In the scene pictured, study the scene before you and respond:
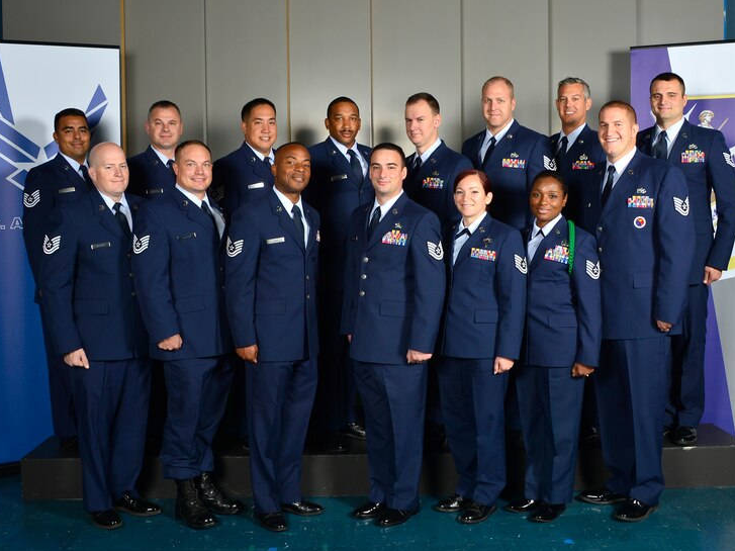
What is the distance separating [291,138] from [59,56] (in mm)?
1560

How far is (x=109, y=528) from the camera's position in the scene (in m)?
3.96

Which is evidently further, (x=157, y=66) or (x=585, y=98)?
(x=157, y=66)

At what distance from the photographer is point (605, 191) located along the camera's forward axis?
161 inches

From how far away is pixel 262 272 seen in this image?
3.84 m

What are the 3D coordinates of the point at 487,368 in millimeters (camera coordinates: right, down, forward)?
(575, 445, 3896)

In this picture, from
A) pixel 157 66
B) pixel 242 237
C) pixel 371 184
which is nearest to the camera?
pixel 242 237

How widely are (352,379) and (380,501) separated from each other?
78 centimetres

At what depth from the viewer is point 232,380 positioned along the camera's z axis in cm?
428

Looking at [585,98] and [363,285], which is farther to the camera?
[585,98]

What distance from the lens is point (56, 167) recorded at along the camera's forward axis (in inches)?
183

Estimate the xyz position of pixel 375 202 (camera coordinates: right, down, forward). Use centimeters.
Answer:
(4, -35, 395)

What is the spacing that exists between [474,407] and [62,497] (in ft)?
7.50

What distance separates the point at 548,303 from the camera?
3.90m

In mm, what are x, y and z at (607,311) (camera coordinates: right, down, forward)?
(1175, 178, 3996)

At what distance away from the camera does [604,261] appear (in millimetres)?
4004

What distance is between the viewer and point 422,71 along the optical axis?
5620 mm

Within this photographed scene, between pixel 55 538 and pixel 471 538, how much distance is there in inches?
77.5

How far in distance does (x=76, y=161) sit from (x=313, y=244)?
1664 millimetres

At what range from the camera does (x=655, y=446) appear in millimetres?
4034

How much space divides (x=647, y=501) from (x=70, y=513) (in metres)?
2.92

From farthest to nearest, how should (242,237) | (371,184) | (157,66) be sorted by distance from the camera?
(157,66) > (371,184) > (242,237)

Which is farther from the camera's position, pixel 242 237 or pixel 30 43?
pixel 30 43
